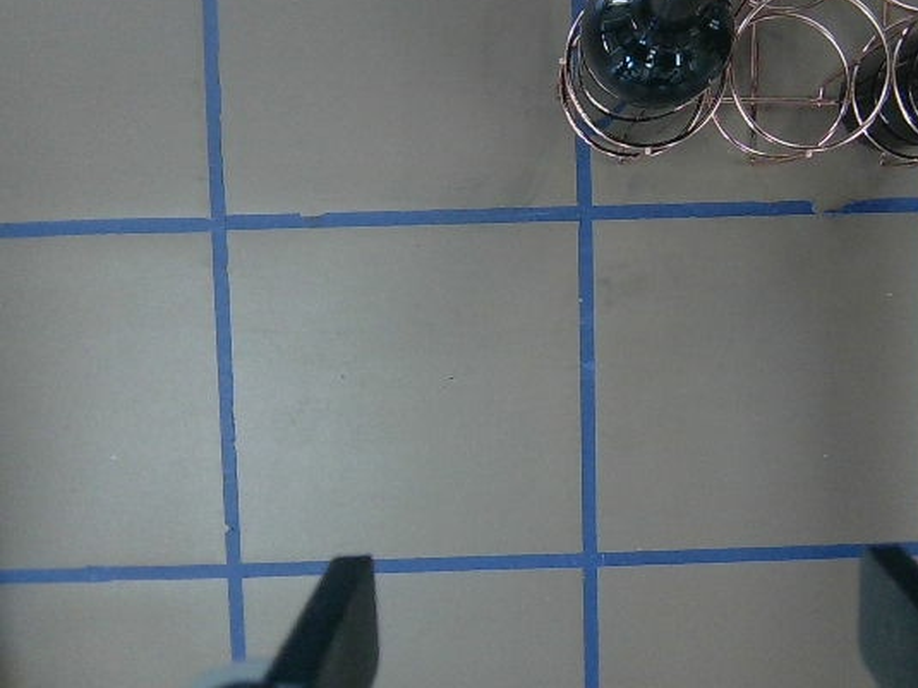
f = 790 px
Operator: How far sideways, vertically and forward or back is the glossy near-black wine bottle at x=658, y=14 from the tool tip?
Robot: right 31 millimeters, up 150 millimeters, forward 181 millimeters
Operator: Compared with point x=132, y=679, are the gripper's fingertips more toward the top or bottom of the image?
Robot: top
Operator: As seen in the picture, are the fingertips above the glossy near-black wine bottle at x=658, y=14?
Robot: no
